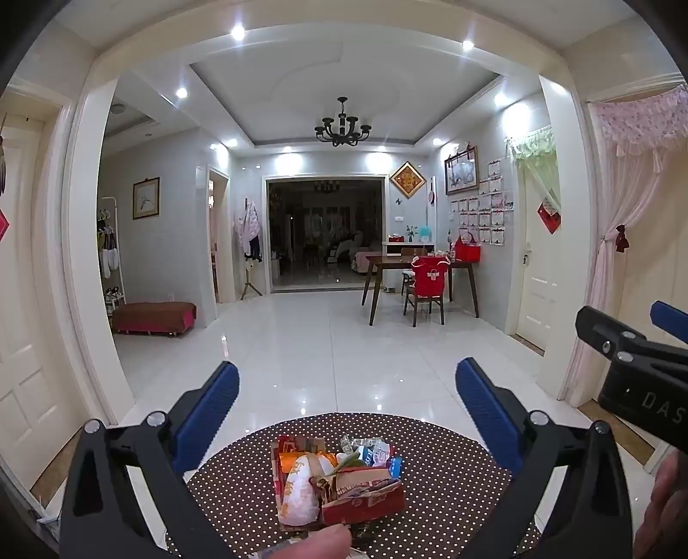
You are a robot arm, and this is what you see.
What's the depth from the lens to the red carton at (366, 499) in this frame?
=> 0.26m or so.
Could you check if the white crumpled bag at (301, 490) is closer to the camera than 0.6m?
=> Yep
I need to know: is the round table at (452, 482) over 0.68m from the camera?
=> Nope
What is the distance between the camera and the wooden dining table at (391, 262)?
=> Looks like 3.04m.
